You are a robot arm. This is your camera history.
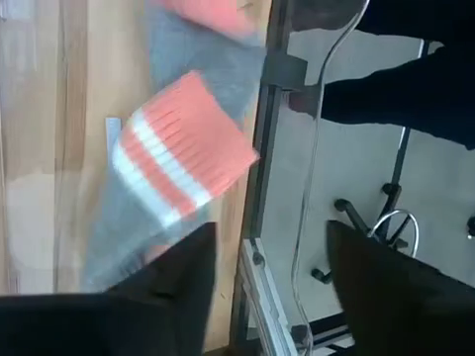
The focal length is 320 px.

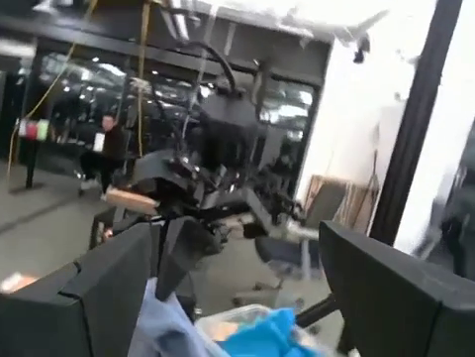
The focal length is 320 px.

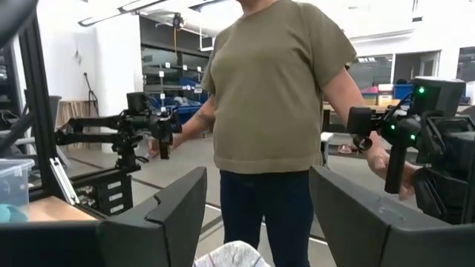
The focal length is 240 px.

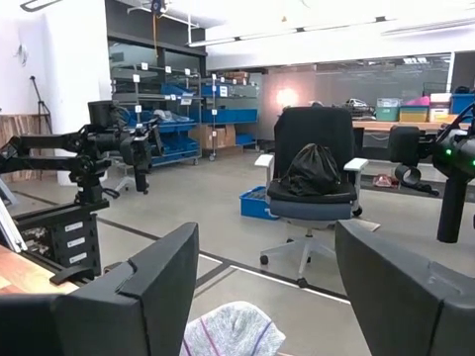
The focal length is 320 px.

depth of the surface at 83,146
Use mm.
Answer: approximately 819 mm
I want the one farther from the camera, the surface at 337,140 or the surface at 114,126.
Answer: the surface at 337,140
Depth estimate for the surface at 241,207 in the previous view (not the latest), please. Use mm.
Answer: approximately 851 mm
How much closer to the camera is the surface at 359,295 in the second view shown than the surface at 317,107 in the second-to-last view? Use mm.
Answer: 649 mm
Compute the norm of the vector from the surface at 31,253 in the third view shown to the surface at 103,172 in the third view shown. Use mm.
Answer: approximately 932 mm
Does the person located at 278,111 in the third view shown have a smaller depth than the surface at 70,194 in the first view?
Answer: no
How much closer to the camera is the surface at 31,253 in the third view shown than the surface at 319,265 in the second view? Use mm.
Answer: 2425 mm
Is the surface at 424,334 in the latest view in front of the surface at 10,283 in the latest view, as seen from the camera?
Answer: yes
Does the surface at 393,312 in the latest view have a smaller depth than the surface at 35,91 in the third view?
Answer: yes
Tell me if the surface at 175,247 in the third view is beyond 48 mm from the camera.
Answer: yes
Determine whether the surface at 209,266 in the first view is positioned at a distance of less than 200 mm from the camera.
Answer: yes
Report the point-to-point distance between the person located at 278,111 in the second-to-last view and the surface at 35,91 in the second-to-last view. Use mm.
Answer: approximately 654 mm
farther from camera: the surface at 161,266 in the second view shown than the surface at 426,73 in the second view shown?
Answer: no
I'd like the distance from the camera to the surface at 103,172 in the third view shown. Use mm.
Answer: approximately 846 mm
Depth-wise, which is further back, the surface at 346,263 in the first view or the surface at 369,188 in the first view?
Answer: the surface at 369,188 in the first view
